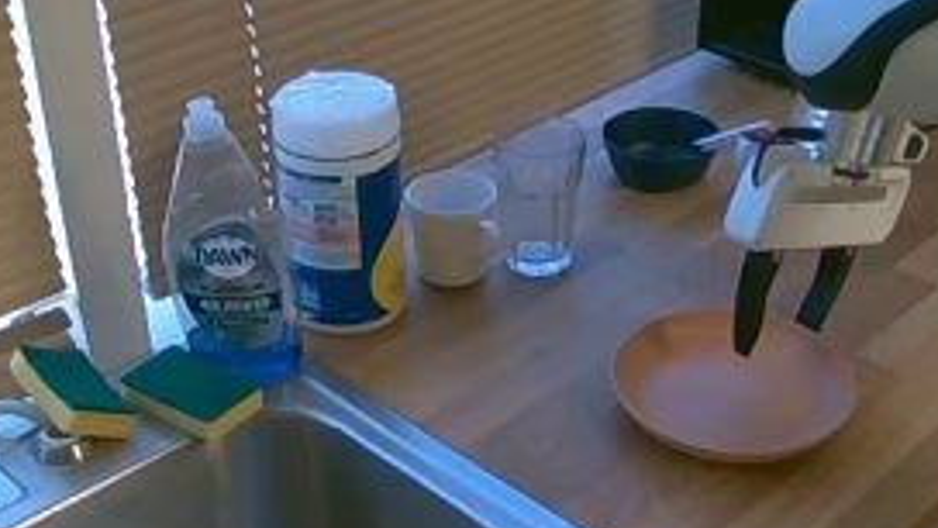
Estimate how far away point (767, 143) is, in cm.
104.5
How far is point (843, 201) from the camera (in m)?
1.11
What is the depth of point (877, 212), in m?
1.15
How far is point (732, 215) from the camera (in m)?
1.06
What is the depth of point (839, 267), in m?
1.16
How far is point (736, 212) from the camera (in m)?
1.06
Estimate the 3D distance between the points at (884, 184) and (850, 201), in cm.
4.9
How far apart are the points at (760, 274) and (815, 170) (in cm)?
9.3
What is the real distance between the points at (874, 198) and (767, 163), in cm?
14.8
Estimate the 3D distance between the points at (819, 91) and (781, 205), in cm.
13.2
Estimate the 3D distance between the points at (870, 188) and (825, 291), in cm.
9.6
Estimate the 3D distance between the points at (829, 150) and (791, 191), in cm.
4.5
